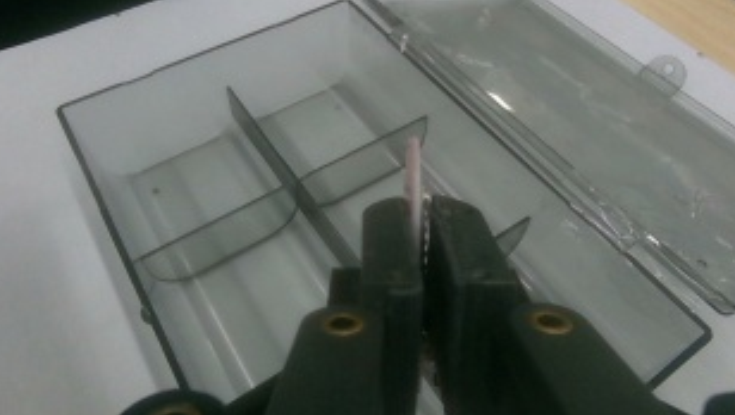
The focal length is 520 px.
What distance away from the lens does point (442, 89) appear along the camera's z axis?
0.194 metres

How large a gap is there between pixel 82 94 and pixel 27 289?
10.5 centimetres

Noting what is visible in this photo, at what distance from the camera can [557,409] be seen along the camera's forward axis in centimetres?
5.6

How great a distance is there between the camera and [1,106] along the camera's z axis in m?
0.247

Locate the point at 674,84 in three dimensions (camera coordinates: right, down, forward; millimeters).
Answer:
(151, -60, 252)

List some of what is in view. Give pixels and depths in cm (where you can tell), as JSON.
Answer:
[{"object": "lid", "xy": [604, 134], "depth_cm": 23.6}, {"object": "thin pale pink stick", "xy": [414, 175]}]

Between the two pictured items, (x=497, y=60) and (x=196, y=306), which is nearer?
(x=196, y=306)

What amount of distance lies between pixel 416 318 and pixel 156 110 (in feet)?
0.554

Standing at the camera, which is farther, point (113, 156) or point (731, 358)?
point (113, 156)

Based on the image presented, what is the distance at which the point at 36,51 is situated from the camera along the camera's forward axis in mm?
270

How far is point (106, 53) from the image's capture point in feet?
0.884

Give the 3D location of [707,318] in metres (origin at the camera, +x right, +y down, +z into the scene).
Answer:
(0.124, 0.040, 0.187)

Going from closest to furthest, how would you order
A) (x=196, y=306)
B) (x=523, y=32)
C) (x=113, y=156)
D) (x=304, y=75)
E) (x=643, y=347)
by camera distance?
(x=643, y=347) → (x=196, y=306) → (x=113, y=156) → (x=304, y=75) → (x=523, y=32)

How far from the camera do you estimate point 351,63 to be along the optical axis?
246mm

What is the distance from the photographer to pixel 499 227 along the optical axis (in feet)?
0.663

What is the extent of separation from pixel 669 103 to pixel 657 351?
14.0 centimetres

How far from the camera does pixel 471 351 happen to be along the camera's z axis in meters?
0.076

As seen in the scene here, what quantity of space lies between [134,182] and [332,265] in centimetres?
9.5
